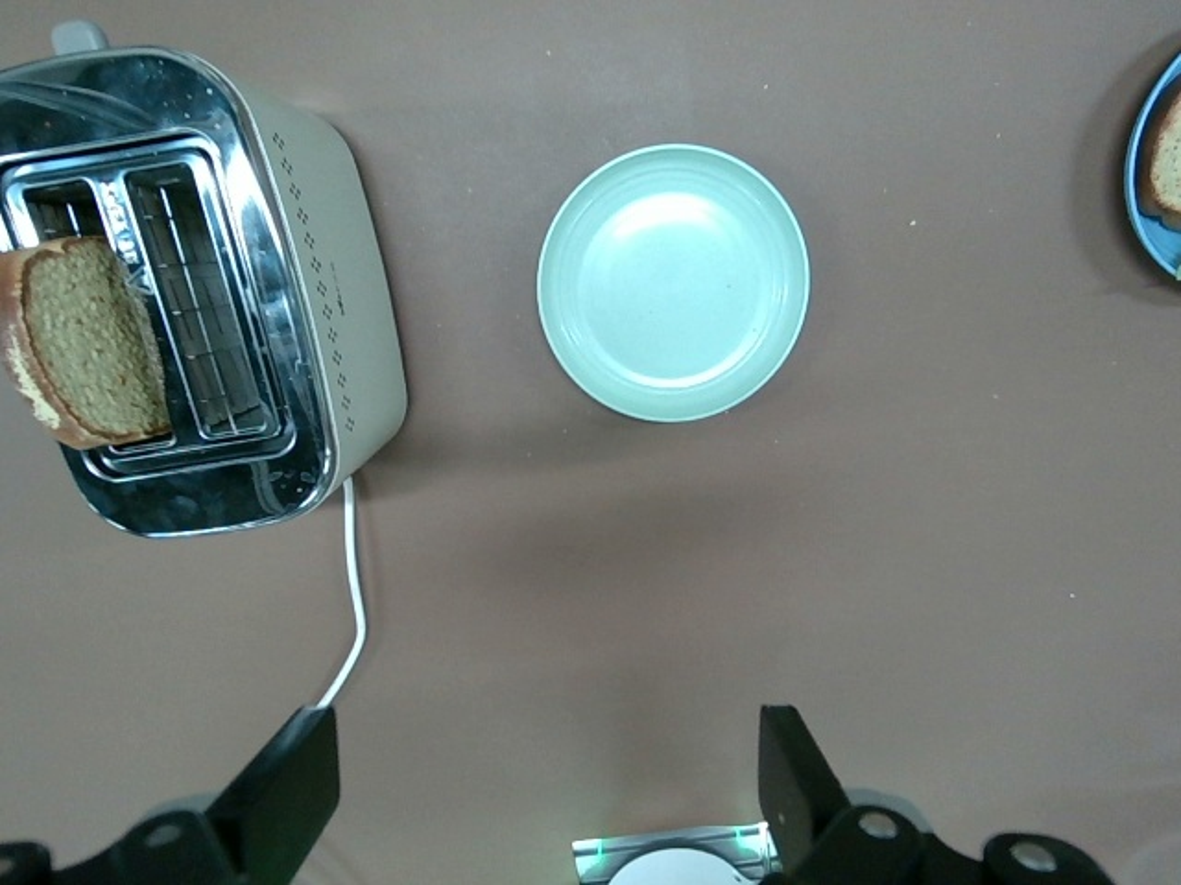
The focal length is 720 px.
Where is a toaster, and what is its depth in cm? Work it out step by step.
Location: (224, 192)
Endpoints: (131, 48), (270, 523)
Size in pixels = √((270 − 131)² + (523 − 48)²) = 495 px
Real size ≈ 24.4 cm
Distance = focal length × real size ÷ size in pixels = 720 × 24.4 ÷ 495 = 35.5 cm
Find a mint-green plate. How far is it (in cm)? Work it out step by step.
Location: (674, 257)
Endpoints: (673, 146), (673, 421)
Size in pixels = 421 − 146 = 275 px
Real size ≈ 19.8 cm
Distance = focal length × real size ÷ size in pixels = 720 × 19.8 ÷ 275 = 51.8 cm
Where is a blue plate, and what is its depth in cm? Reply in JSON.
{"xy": [1146, 225], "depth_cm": 53.1}
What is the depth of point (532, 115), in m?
0.513
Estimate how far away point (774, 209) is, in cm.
51.1
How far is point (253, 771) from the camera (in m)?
0.122
